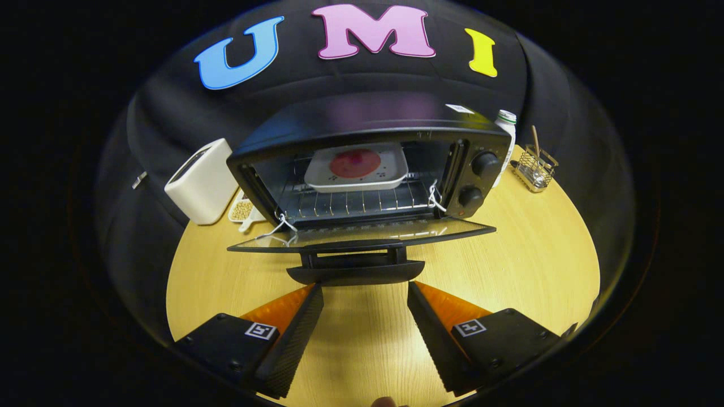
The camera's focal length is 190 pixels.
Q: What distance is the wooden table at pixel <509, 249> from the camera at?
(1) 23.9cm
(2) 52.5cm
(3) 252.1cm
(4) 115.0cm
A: 1
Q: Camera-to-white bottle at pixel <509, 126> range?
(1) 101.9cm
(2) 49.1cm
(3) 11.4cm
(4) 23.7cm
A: 4
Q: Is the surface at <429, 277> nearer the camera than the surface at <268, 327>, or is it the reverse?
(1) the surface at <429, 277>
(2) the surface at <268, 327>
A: 2
